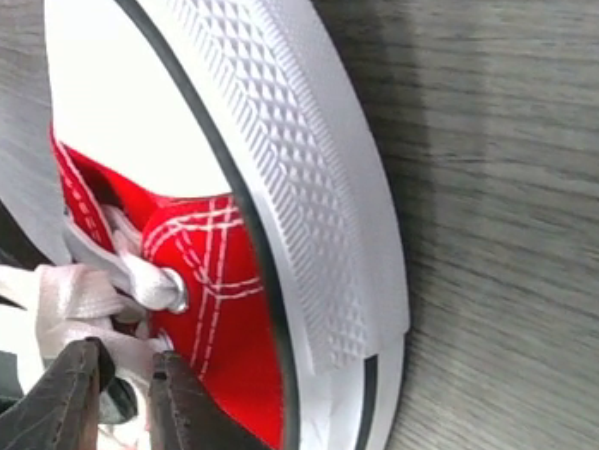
Q: Estimate the camera's range to point column 361, row 2. I need it in centimetres. A rough figure will do.
A: 15
Q: Report the depth value at point column 12, row 416. I need it in centimetres. A rough figure will do.
A: 9
Q: how far is it point column 28, row 212 to point column 12, row 416
I need it in centimetres. A rough figure will do.
A: 27
Q: How far away from the viewer does point column 359, row 217 sit? I need it in centimetres. A rough figure will do.
A: 14
Q: depth from camera for point column 28, row 212
I need it in centimetres. A rough figure will do.
A: 35
